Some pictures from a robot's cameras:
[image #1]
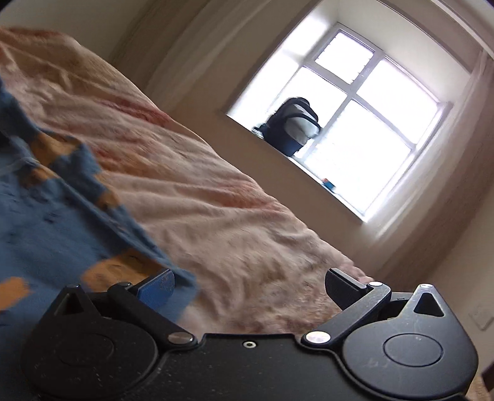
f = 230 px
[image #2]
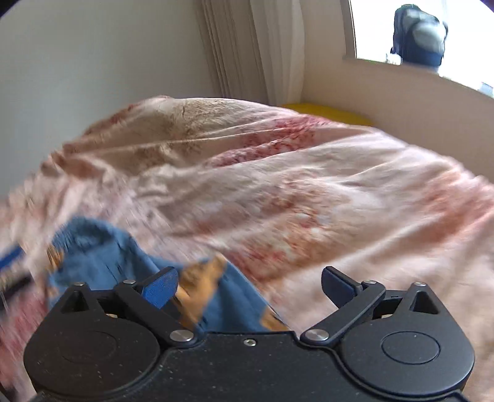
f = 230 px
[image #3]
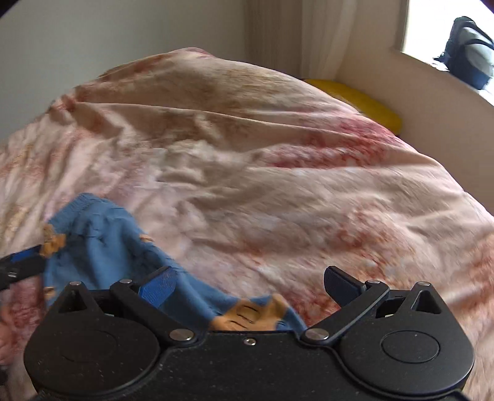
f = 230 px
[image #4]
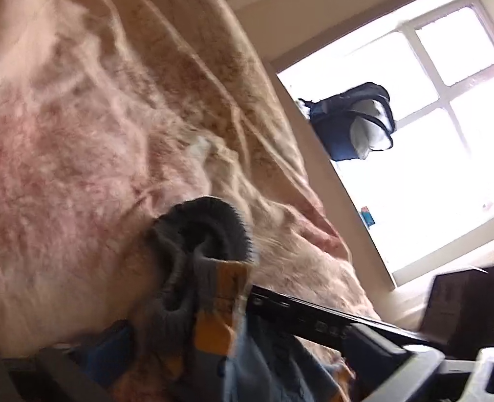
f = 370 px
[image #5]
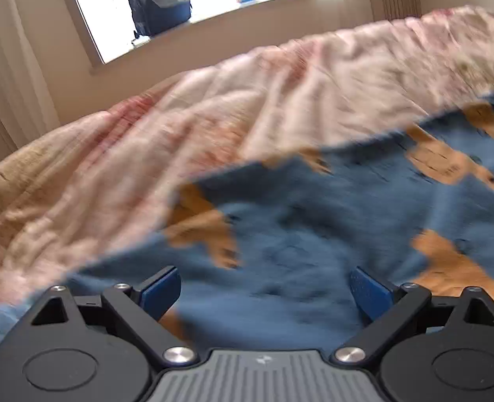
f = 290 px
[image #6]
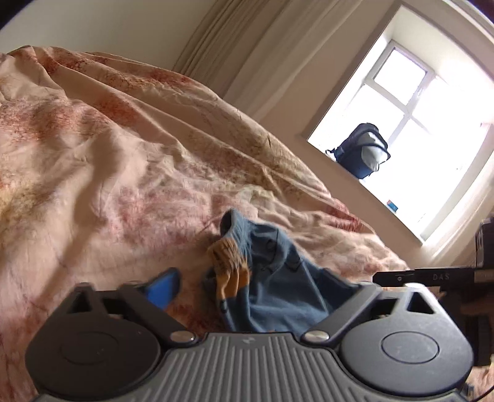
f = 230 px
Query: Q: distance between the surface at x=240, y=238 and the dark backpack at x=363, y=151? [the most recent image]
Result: 5.4 ft
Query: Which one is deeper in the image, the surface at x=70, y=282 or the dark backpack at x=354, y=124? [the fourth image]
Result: the dark backpack at x=354, y=124
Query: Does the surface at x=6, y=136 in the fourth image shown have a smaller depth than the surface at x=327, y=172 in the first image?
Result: yes
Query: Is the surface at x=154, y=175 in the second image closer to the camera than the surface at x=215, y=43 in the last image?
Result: yes
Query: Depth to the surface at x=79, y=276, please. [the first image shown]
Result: 0.4 ft
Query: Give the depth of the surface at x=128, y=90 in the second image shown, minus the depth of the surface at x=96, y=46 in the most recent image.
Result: 1.7 ft
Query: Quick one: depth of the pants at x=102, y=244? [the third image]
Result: 0.6 ft
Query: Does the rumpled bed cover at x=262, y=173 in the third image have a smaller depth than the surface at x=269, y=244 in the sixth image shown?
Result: no
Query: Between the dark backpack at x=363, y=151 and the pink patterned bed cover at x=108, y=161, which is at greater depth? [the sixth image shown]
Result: the dark backpack
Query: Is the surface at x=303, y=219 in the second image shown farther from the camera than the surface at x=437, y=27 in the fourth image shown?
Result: no
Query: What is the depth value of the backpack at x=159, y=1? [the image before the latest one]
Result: 4.1 ft
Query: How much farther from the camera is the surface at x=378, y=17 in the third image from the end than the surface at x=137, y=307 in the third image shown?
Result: 4.6 ft
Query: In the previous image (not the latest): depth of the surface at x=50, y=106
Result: 4.3 ft
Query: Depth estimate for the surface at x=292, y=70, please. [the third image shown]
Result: 5.0 ft
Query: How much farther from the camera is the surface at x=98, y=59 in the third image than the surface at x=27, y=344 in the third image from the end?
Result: 3.5 ft
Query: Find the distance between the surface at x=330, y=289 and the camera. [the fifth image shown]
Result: 0.5 ft
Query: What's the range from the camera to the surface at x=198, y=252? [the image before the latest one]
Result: 0.6 ft
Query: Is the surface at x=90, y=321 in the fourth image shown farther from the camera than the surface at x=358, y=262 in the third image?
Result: no
